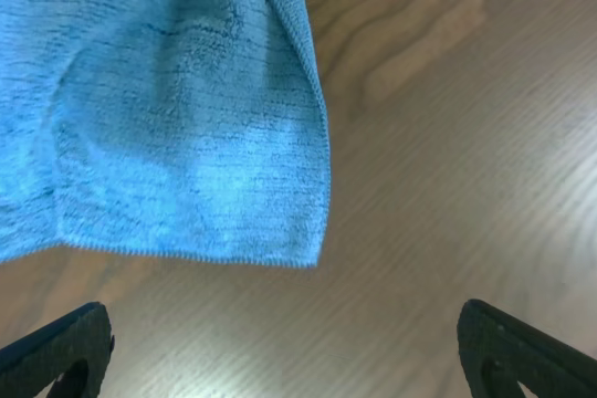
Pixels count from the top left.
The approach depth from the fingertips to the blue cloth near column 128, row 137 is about 109 mm.
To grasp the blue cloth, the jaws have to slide left.
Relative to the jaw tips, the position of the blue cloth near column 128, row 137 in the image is higher.
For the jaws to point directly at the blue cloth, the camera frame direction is up.
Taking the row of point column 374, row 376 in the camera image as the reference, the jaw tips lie above it.
